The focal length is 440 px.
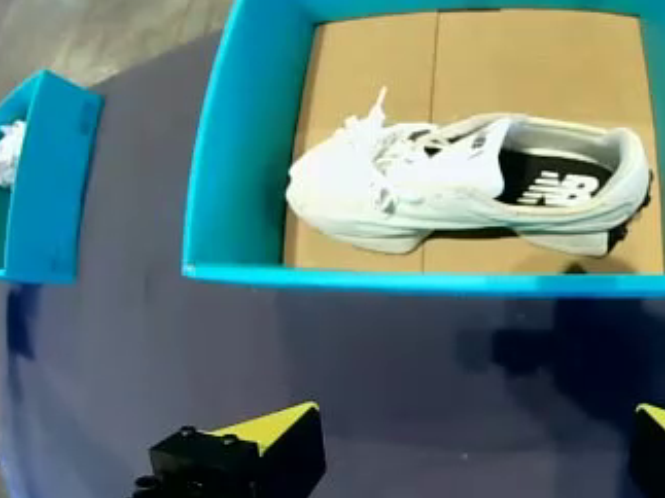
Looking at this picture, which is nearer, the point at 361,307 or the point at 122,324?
the point at 361,307

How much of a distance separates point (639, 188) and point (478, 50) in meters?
0.231

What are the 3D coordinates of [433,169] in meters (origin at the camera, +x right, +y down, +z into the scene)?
(0.063, -0.051, 0.268)

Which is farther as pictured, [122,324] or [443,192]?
[122,324]

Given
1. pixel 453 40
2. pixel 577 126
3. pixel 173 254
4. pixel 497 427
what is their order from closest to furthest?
pixel 577 126 → pixel 497 427 → pixel 453 40 → pixel 173 254

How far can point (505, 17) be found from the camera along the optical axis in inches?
14.46

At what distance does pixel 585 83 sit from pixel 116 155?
0.624m

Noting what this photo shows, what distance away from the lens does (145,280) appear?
528 mm

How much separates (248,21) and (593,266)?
37.2 centimetres

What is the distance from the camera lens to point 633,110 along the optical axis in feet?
1.007

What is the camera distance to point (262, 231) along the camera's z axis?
0.405 metres

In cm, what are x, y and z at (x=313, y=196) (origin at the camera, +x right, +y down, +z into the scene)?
(-1.6, -4.2, 34.9)

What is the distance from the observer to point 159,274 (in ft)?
1.693

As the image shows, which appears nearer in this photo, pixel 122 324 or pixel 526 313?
pixel 526 313

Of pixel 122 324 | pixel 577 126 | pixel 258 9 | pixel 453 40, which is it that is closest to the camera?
pixel 577 126

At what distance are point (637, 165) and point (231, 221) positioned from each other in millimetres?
305

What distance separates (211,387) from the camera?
1.524 feet

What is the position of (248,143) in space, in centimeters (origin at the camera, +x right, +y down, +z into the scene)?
(-7.9, -9.1, 37.5)

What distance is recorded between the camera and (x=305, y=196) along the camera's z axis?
0.355 metres

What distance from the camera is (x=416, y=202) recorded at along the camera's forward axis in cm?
28.5

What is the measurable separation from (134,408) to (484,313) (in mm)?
473

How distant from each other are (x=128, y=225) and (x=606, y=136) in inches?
22.24

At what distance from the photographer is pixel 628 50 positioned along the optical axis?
0.312 meters
